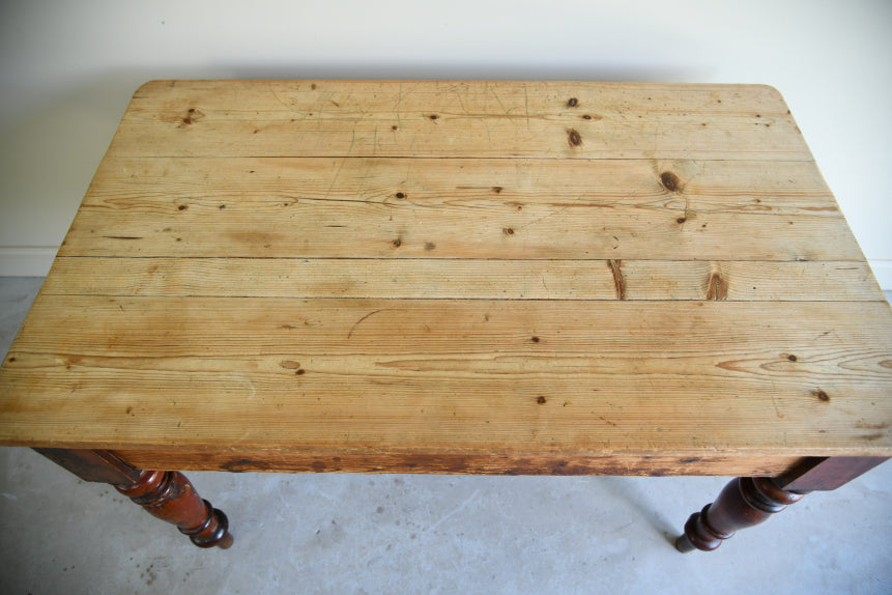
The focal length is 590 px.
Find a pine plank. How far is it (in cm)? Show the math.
Pixel: (465, 282)
Edge pixels: (49, 282), (875, 282)
Size in pixels = 875 - 49 = 826 px
Physical size ≈ 115.5 cm
Depth = focal length · physical size / size in pixels = 590 · 115.5 / 826 = 82.5 cm
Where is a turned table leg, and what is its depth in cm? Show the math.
Pixel: (765, 499)
Edge pixels: (675, 540), (885, 459)
Size in pixels = √((885 - 675)² + (540 - 459)²) = 225 px
Physical size ≈ 34.0 cm
Depth = focal length · physical size / size in pixels = 590 · 34.0 / 225 = 89.2 cm
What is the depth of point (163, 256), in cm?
84.7
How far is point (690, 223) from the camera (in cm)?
86.9
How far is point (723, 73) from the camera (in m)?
1.078
